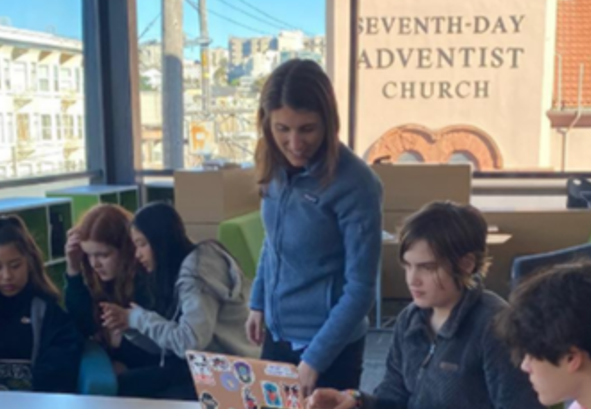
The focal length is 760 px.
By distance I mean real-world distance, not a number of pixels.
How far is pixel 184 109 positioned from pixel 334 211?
505cm

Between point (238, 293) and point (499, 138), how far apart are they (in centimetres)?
470

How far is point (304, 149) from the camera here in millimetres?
1912

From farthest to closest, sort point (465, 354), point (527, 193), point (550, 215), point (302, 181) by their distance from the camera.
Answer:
point (527, 193) → point (550, 215) → point (302, 181) → point (465, 354)

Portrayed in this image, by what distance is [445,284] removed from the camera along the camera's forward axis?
1.70 metres

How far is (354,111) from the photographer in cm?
636

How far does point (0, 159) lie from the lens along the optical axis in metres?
5.09

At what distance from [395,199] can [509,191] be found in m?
1.49

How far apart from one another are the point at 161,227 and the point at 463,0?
4.70 metres

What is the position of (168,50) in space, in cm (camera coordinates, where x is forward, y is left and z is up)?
(663, 110, 133)

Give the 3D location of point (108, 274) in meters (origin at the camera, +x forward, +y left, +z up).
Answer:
(2.69, 0.66, -0.25)

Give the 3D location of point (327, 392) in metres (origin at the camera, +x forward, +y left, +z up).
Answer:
(1.68, -0.07, -0.42)

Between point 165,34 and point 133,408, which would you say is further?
point 165,34

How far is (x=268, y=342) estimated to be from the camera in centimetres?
217

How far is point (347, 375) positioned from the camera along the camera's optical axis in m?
2.01

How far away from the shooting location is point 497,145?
662 centimetres

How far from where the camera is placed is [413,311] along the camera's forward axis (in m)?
1.84

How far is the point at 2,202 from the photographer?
178 inches

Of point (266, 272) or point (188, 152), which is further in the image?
point (188, 152)

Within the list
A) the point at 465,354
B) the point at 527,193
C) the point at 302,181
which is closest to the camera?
the point at 465,354

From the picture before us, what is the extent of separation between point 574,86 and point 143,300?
16.1 ft

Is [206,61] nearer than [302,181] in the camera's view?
No

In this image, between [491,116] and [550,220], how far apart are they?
1807 mm
